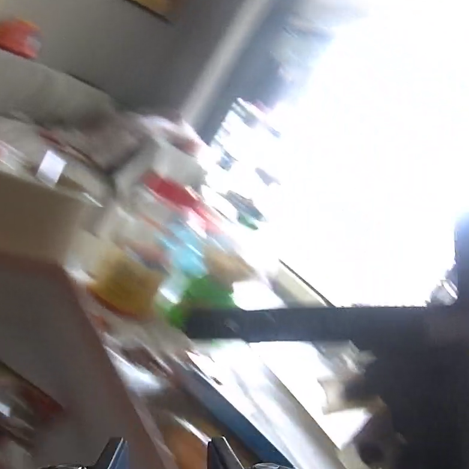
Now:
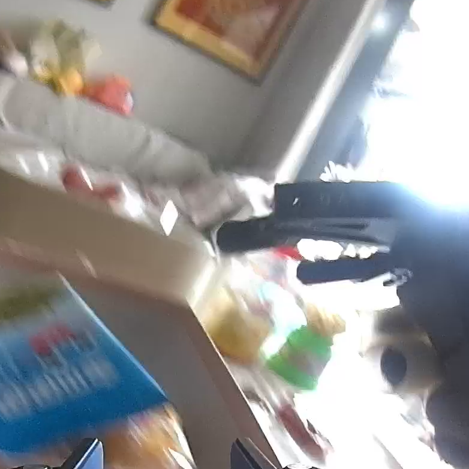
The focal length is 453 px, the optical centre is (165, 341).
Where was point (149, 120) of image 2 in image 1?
[52, 62]
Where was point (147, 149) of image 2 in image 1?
[49, 92]
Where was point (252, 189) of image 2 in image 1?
[157, 128]
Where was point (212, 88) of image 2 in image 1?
[119, 28]
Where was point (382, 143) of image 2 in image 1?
[296, 82]
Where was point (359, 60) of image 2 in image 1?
[277, 1]
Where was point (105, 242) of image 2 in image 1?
out of view
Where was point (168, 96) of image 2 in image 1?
[73, 37]
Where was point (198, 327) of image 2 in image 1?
[74, 291]
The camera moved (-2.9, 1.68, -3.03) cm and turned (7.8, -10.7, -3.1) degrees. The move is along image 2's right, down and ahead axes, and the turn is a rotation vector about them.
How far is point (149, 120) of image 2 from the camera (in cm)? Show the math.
Same point in image 1: (52, 62)
Lens distortion: too large to triangulate
Estimated depth: about 209.5 cm
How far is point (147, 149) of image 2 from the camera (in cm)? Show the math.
Same point in image 1: (49, 92)
Lens distortion: too large to triangulate
Estimated depth: about 199.9 cm
